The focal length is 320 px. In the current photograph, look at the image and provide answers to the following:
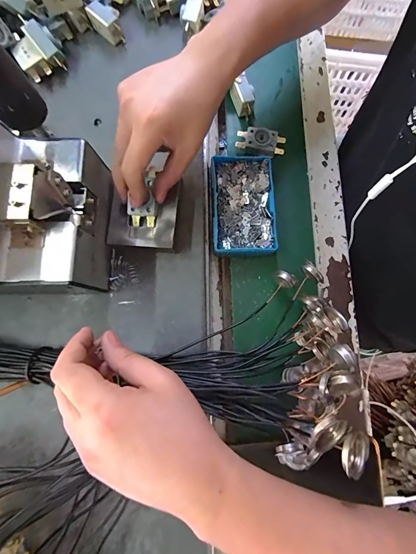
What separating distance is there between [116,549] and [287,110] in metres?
0.507

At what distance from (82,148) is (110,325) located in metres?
0.168

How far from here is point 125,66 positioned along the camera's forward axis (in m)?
0.379

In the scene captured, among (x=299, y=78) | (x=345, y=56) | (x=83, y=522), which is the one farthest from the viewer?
(x=345, y=56)

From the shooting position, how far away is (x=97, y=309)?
1.107ft

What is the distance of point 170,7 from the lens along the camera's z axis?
1.199 ft

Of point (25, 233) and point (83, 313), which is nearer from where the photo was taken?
point (25, 233)

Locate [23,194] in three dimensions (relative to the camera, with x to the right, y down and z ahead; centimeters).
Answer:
(-13.4, -6.2, 24.5)

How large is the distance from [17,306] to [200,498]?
0.870ft

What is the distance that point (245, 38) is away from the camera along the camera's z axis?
25.9cm

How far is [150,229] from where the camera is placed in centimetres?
32.3

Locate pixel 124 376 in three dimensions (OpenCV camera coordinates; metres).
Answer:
(-0.058, 0.071, 0.239)

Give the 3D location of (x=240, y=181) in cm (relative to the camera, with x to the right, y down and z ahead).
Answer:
(3.9, -11.4, 36.4)

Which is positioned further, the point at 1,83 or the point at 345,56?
the point at 345,56

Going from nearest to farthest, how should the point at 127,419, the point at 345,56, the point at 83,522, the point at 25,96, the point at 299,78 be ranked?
the point at 127,419, the point at 25,96, the point at 83,522, the point at 299,78, the point at 345,56

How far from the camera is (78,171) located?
0.272 metres

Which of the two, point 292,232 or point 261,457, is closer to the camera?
point 261,457

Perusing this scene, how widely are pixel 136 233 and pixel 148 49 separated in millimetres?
241

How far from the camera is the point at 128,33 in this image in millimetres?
376

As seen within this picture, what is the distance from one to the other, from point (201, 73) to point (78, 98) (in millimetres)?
189

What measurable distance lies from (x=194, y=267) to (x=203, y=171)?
0.365 feet

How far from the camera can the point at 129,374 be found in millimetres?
238

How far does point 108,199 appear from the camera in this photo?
0.317 meters
